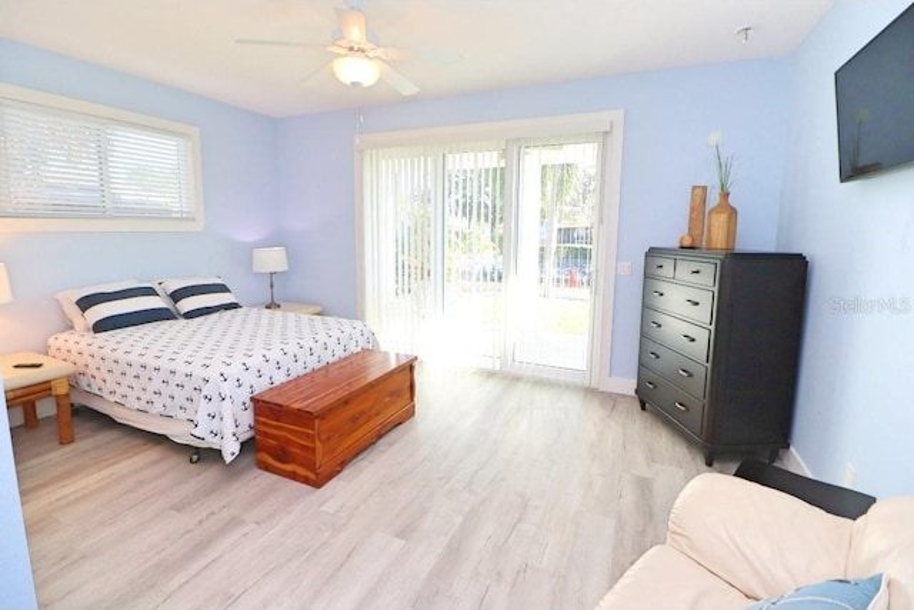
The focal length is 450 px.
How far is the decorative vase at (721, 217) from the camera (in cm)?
282.8
